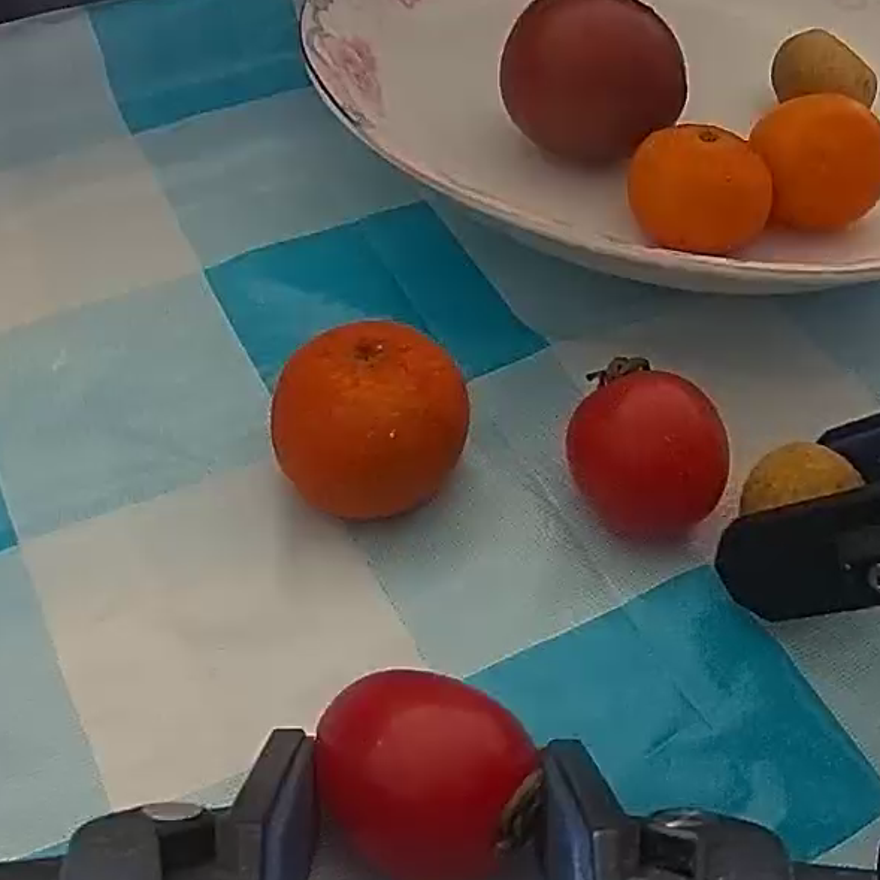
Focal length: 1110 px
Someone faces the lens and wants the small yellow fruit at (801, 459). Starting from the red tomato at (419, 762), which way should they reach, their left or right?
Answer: Left.
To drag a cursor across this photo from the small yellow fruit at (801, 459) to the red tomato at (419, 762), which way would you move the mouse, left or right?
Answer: Left.
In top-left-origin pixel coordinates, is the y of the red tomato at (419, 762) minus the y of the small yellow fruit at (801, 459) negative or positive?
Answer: Positive.
